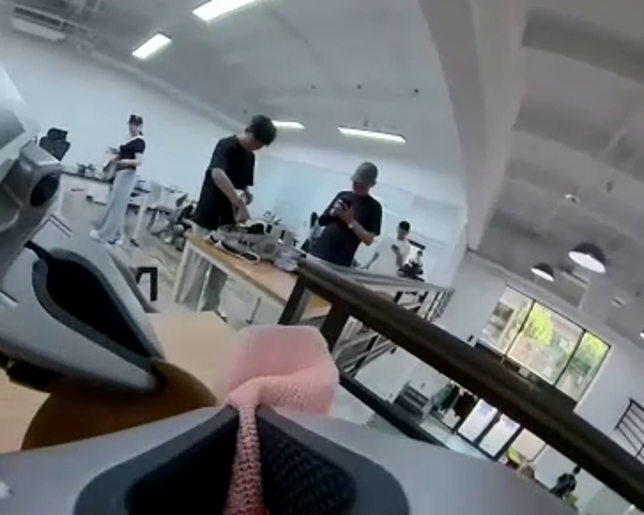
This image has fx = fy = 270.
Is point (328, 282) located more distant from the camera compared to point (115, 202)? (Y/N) N
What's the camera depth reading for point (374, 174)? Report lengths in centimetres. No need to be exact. approximately 219 centimetres
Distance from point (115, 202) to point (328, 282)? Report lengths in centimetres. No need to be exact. approximately 351 centimetres
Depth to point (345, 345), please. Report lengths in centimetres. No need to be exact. approximately 149 centimetres
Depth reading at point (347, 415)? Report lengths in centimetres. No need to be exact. approximately 179 centimetres
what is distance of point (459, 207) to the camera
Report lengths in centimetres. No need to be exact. approximately 530 centimetres
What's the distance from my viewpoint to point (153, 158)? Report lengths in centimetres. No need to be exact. approximately 505 centimetres
